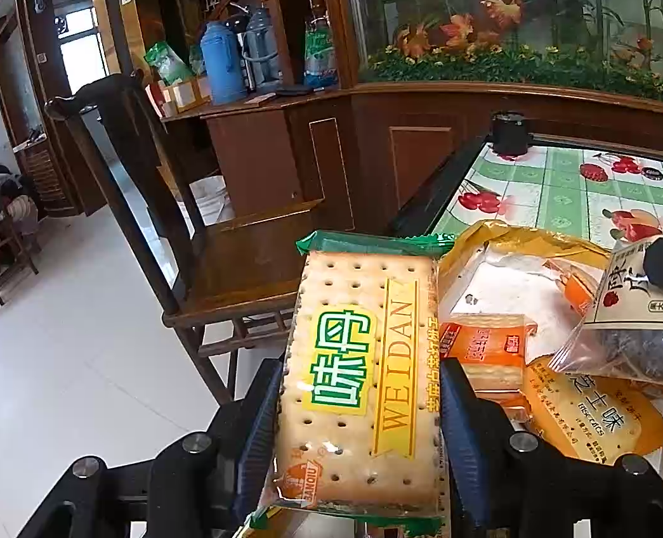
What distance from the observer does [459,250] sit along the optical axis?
279 mm

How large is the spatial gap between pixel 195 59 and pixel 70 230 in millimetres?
2155

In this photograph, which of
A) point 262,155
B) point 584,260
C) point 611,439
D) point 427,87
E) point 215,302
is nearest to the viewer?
point 611,439

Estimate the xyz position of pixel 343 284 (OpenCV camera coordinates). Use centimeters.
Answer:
(0.4, 0.5, 12.9)

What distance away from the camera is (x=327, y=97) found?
131.2 cm

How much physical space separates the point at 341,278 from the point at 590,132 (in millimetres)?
1254

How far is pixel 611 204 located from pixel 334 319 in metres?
0.430

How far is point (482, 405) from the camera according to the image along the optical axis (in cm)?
9.1

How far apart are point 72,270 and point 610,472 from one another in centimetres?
282.4

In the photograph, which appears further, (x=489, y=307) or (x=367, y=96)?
(x=367, y=96)

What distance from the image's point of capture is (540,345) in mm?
242

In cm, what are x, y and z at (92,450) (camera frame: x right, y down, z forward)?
(-84.0, 62.7, 106.8)

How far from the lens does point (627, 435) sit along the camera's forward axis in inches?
5.73

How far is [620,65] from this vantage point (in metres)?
0.861

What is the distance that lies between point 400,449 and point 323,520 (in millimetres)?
112

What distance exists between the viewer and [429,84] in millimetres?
1161

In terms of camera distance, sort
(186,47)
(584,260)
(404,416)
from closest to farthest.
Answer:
(404,416) < (584,260) < (186,47)

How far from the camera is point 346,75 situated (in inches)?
51.09

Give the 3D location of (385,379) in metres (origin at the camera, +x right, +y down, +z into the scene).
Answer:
(0.015, 0.032, 0.108)

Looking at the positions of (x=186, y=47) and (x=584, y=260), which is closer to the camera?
(x=584, y=260)

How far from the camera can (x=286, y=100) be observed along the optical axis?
4.339 ft

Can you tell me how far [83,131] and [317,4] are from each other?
1.105 m
